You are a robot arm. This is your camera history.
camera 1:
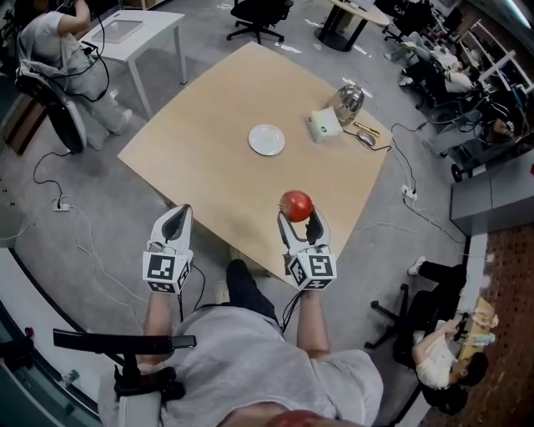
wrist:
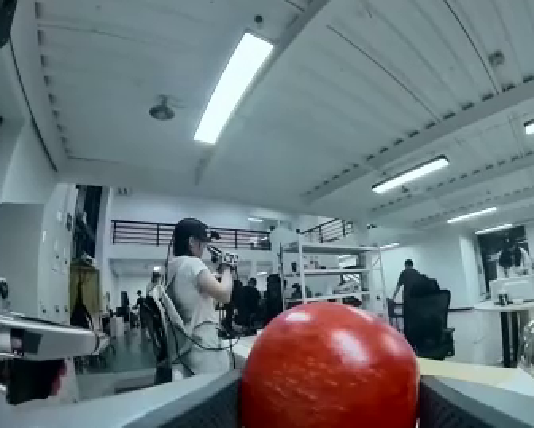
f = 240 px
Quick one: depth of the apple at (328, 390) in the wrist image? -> roughly 0.06 meters
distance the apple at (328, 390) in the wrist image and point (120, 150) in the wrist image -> roughly 3.55 meters
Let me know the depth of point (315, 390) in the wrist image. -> roughly 0.06 meters
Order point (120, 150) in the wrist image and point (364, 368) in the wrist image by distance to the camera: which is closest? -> point (364, 368) in the wrist image
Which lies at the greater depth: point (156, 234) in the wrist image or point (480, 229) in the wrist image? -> point (156, 234) in the wrist image
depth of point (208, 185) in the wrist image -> roughly 3.81 meters
